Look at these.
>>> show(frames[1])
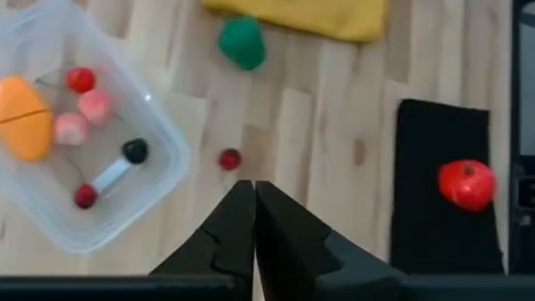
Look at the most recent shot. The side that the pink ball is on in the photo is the left.
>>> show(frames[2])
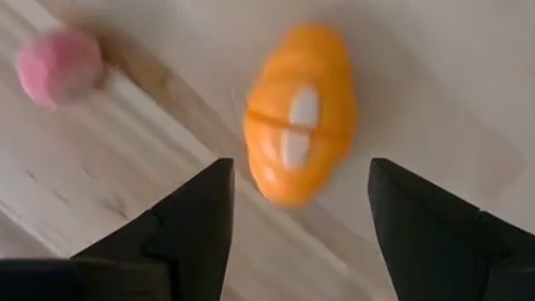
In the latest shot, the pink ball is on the left.
